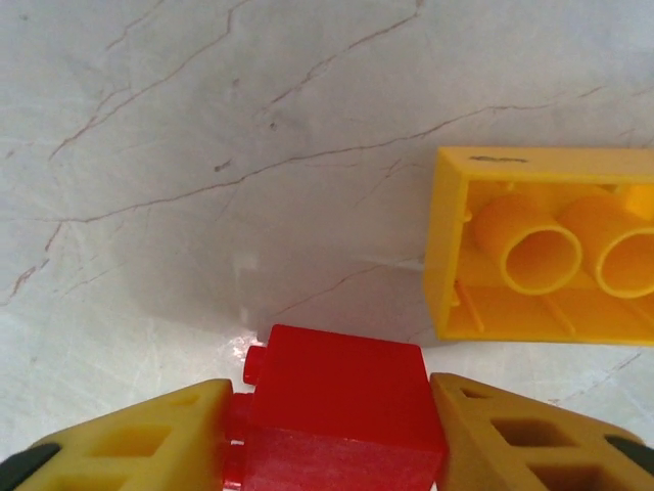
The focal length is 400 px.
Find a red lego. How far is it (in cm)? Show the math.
Position in the image: (339, 414)
Edge pixels: (230, 408), (435, 408)
Size in the image = 435 − 230 = 205 px
Actual size ≈ 4.3 cm
Depth = focal length × actual size ÷ size in the image = 400 × 4.3 ÷ 205 = 8.4 cm
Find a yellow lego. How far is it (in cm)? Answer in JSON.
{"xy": [542, 242], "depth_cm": 7.0}
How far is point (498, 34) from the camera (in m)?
0.07
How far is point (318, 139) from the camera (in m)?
0.08
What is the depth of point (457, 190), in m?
0.06
